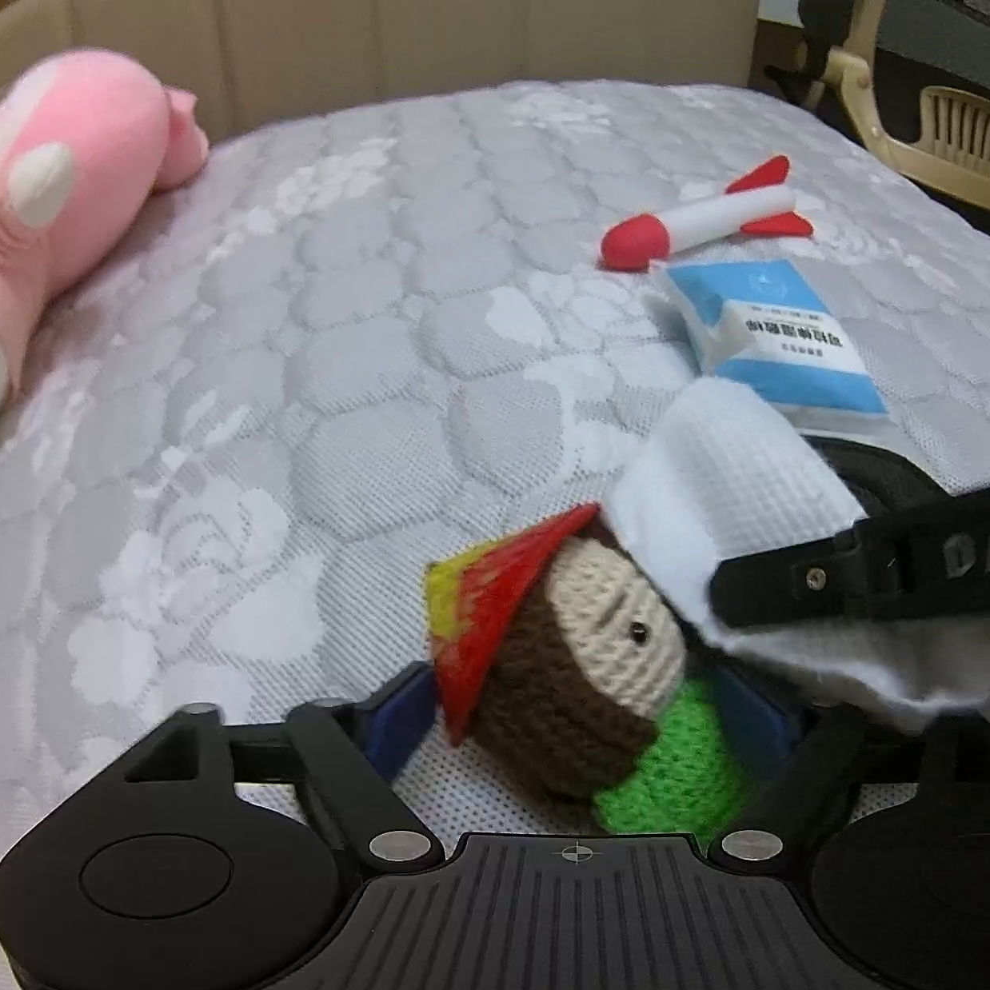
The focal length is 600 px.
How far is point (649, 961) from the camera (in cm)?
4.5
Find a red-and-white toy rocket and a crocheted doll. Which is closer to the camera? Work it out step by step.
Red-and-white toy rocket: at (758, 204), depth ≈ 35.7 cm
Crocheted doll: at (558, 655), depth ≈ 12.6 cm
Compare the depths: 12.6 < 35.7
Closer to the camera: crocheted doll
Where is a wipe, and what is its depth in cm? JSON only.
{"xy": [758, 326], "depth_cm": 23.6}
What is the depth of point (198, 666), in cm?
18.9
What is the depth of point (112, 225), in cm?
32.4
